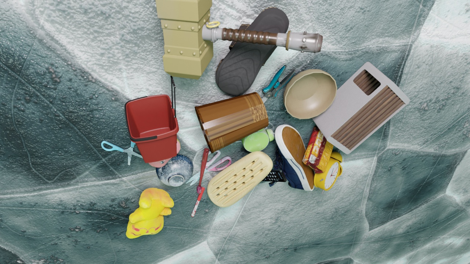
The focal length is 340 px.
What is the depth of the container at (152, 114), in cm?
82.6
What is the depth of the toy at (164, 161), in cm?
95.7
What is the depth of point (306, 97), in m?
0.92
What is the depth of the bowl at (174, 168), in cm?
101.8
